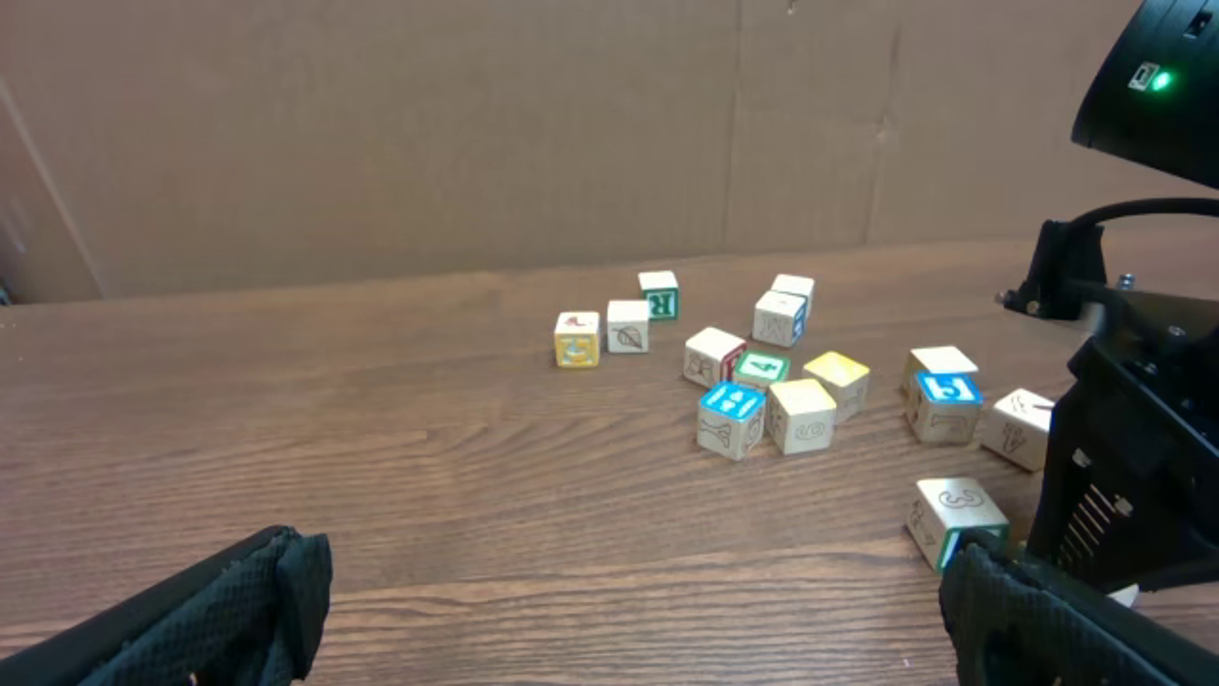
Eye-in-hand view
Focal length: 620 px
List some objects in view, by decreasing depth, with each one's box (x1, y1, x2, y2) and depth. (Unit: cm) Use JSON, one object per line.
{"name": "wooden alphabet block", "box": [638, 271, 680, 320], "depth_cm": 49.9}
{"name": "wooden alphabet block", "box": [771, 274, 815, 309], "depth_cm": 49.2}
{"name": "wooden alphabet block", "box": [752, 292, 808, 347], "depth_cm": 46.1}
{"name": "wooden alphabet block", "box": [606, 299, 649, 353], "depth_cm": 45.8}
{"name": "wooden alphabet block", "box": [554, 313, 600, 368], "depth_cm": 44.4}
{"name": "wooden alphabet block", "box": [684, 328, 747, 389], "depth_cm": 41.2}
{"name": "wooden alphabet block", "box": [903, 347, 979, 394], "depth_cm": 39.2}
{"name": "wooden alphabet block", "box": [733, 351, 790, 393], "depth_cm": 39.0}
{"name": "wooden alphabet block", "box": [804, 351, 870, 425], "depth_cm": 37.8}
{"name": "wooden alphabet block", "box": [907, 372, 983, 444], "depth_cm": 35.7}
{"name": "wooden alphabet block", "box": [766, 379, 836, 455], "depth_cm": 35.1}
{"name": "wooden alphabet block", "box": [697, 381, 766, 461], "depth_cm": 35.1}
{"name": "wooden alphabet block", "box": [907, 478, 1009, 574], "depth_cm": 28.3}

